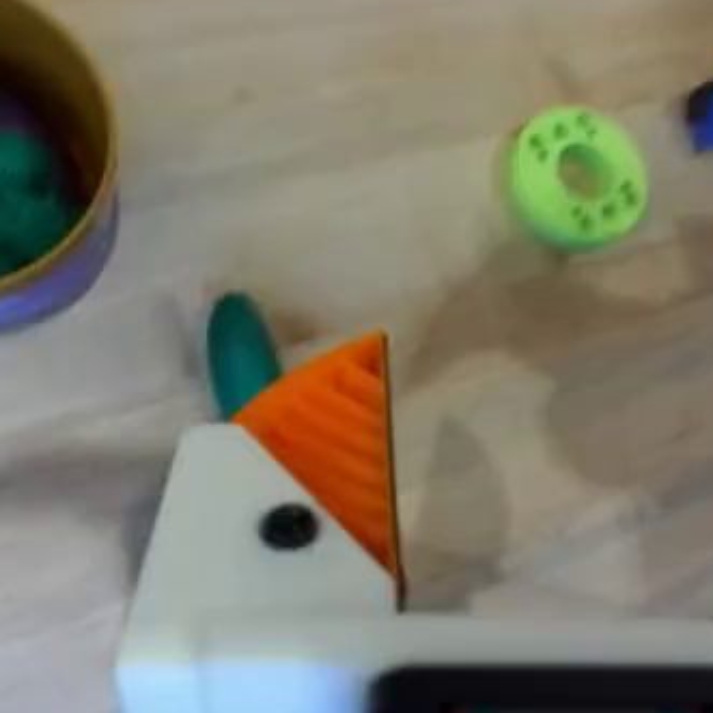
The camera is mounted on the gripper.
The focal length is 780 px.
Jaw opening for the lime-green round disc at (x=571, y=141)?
About 8.8 cm.
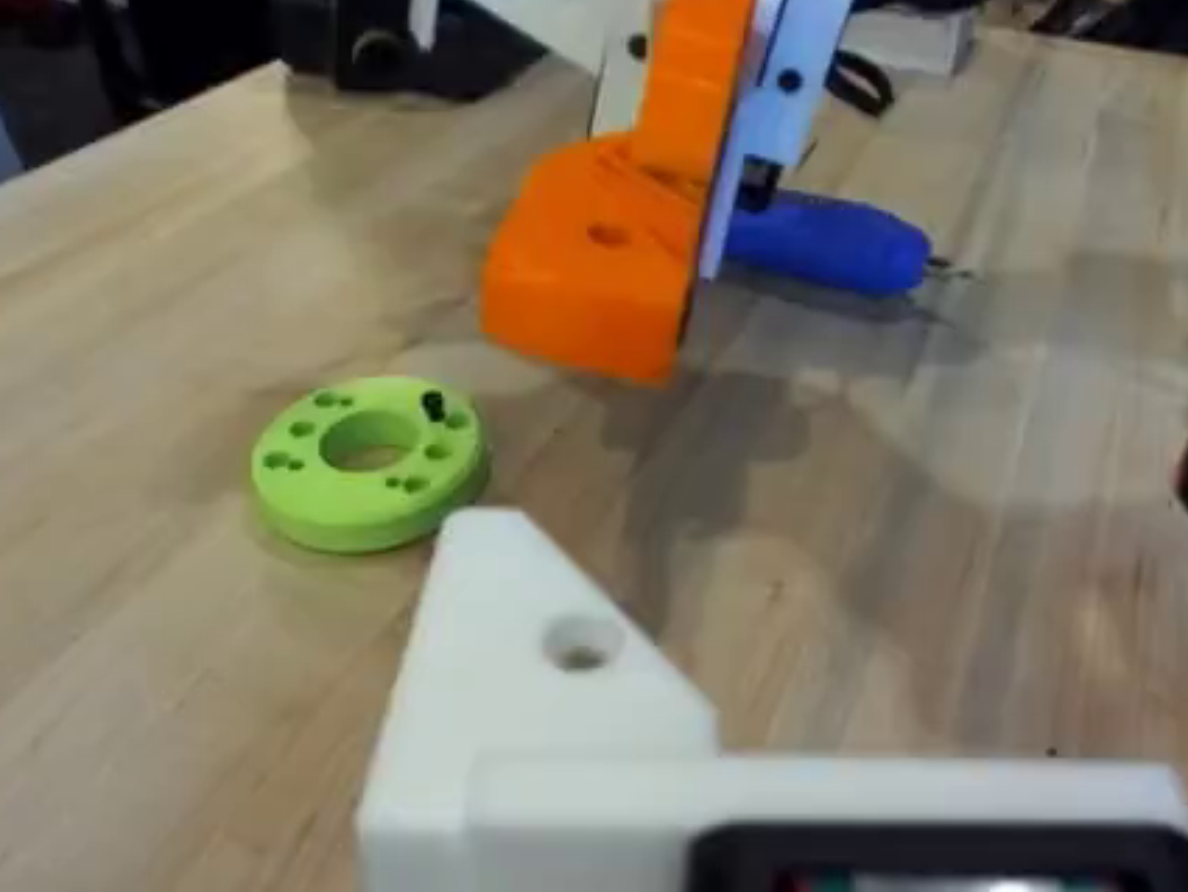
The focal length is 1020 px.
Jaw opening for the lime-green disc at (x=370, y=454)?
About 8.7 cm.
